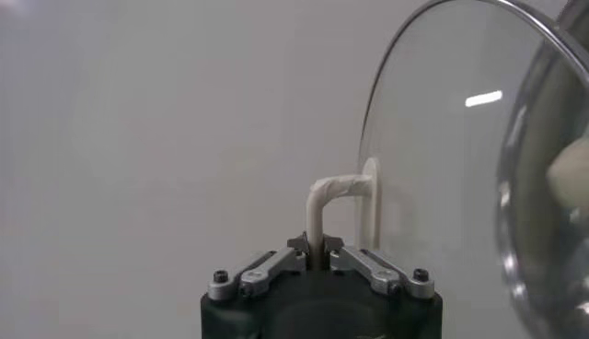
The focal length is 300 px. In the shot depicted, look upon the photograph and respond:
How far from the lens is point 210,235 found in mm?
579

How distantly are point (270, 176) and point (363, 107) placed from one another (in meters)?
0.213

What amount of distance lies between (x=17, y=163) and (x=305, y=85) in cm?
64.0

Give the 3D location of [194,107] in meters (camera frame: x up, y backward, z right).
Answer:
(0.127, -0.606, -0.203)

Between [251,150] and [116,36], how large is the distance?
0.394 metres

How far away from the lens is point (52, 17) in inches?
26.26

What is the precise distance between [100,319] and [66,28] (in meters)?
0.623

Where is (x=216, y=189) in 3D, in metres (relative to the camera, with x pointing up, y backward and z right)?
(-0.036, -0.585, -0.153)

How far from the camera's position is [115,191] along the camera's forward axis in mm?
613

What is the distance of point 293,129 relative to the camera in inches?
22.43

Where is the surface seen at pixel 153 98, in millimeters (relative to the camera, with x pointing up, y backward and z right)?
(148, -617, -292)

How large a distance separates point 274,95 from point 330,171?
183mm

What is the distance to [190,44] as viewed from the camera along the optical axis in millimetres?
616

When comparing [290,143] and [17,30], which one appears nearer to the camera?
[290,143]

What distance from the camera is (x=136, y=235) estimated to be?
59.9 centimetres

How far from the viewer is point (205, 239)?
580 millimetres

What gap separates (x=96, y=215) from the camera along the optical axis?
24.17 inches

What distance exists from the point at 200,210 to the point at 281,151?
0.640 ft

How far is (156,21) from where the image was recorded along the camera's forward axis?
627mm
